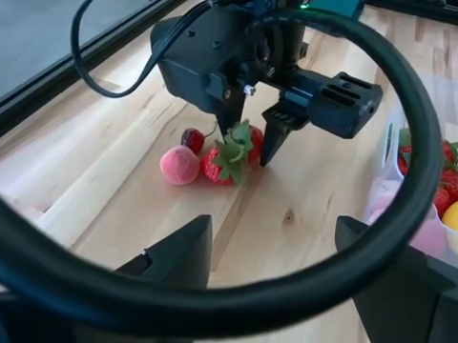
**Question:** Which side should the gripper move toward to decrease its distance from the pink fruit at (x=180, y=164)?
**Answer:** left

**Question:** In terms of horizontal position, is the gripper to the right of the strawberry at (x=223, y=163)?
**Answer:** yes

**Question:** is the claw on the left of the dark cherry?
**Answer:** no

